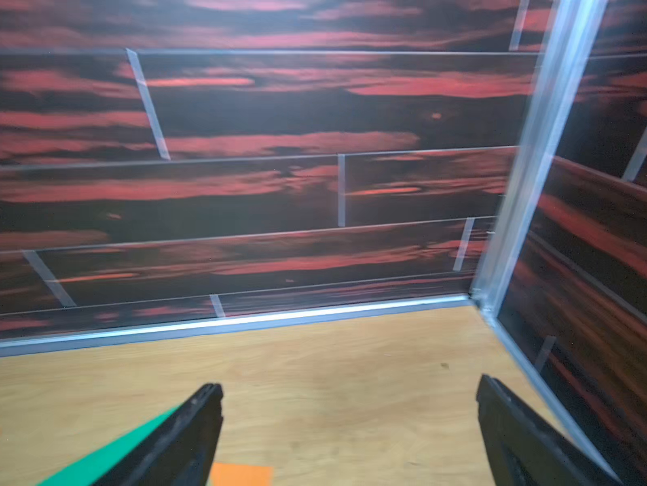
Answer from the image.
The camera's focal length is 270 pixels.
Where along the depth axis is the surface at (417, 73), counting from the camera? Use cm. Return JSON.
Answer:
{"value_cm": 34.3}
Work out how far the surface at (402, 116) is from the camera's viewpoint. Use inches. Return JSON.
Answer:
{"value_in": 14.4}
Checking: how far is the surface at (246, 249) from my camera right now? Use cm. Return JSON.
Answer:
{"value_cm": 45.6}
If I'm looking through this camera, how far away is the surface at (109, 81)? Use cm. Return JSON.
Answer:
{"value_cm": 32.7}
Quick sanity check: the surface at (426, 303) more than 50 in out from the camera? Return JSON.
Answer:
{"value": false}
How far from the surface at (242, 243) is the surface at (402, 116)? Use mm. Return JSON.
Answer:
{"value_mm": 301}
